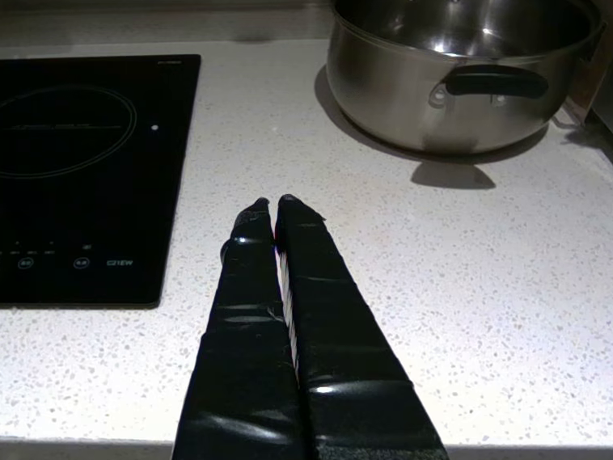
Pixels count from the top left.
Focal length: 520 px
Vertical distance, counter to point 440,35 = 5 centimetres
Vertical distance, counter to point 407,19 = 6 centimetres
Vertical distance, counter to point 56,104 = 0 centimetres
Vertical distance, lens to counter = 31 centimetres
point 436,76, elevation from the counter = 9 centimetres
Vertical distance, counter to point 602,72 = 6 centimetres
